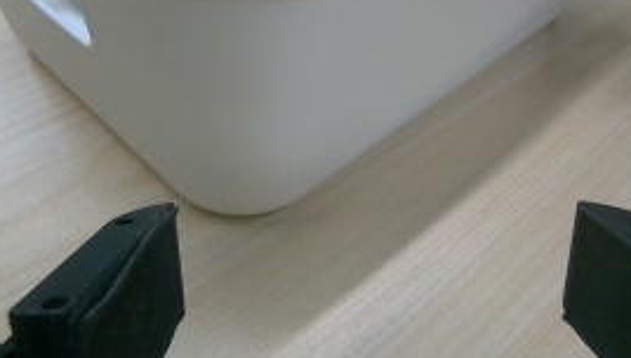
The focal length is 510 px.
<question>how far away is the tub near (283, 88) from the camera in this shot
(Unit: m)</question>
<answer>0.139m</answer>
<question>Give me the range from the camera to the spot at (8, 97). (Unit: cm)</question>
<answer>22.3cm</answer>
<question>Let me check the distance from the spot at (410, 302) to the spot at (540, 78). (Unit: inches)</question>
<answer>6.2in</answer>
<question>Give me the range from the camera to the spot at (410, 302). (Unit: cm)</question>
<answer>17.0cm</answer>
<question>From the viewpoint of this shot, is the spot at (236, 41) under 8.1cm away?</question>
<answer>no</answer>
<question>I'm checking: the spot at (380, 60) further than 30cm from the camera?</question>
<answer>no</answer>
